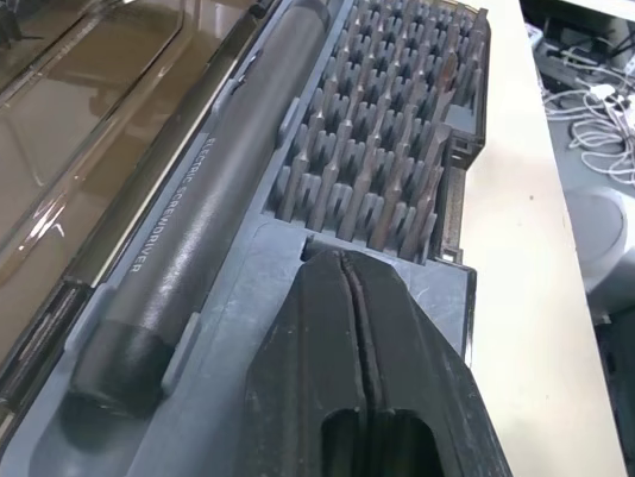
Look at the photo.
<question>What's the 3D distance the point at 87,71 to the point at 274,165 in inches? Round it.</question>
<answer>3</answer>
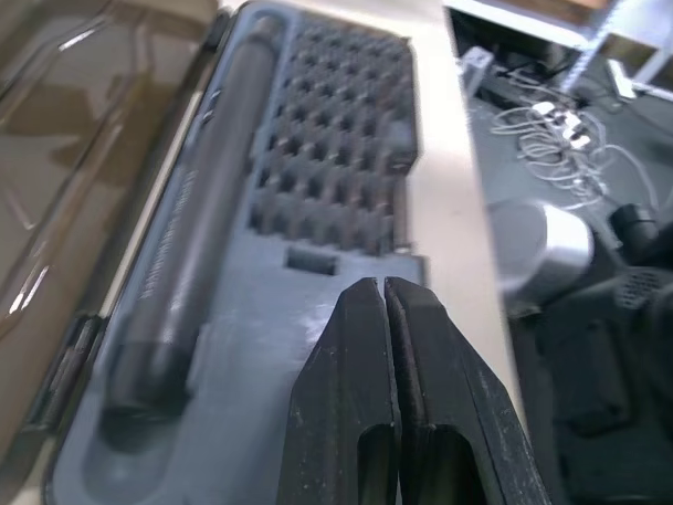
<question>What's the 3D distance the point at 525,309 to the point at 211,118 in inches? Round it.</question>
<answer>10</answer>
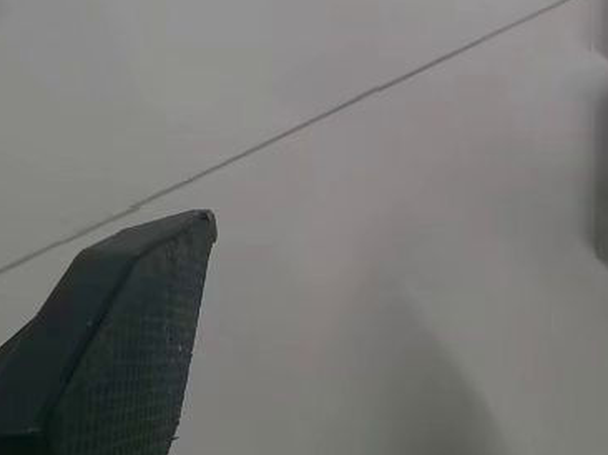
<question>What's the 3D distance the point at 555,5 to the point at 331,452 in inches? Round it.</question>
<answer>7</answer>
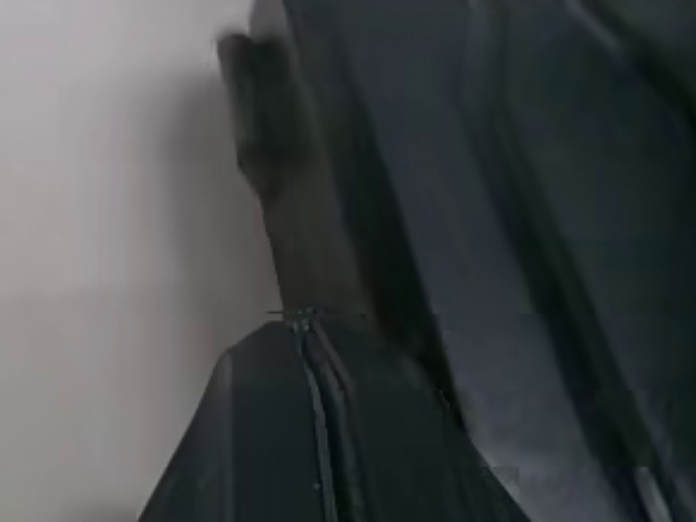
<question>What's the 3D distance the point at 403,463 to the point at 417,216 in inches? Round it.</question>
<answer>2</answer>
